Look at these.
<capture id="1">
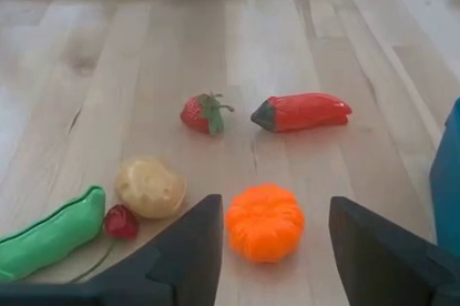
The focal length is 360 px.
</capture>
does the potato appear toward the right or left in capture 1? Left
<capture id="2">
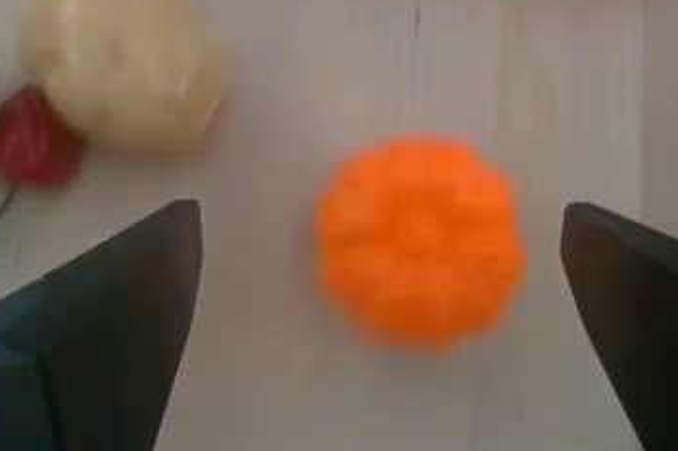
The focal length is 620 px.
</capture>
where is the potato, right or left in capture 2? Left
